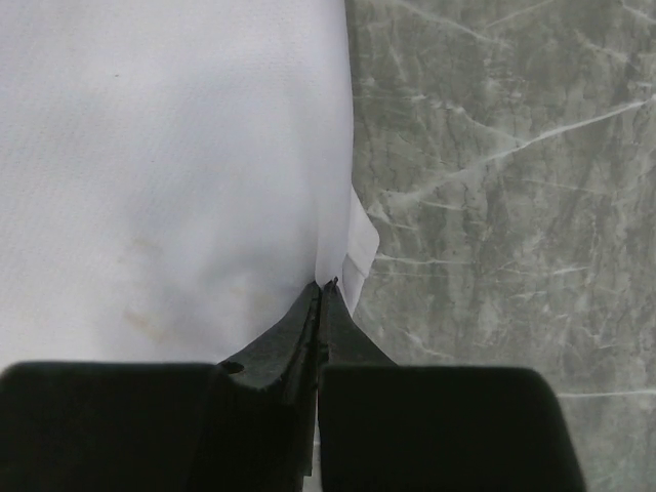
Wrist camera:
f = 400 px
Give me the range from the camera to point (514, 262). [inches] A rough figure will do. about 7 in
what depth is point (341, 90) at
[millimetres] about 126 mm
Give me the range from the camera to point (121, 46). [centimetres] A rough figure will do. about 11 cm
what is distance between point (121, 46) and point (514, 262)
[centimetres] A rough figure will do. about 16 cm
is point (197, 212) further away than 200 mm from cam no
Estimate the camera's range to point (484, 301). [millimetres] about 178 mm
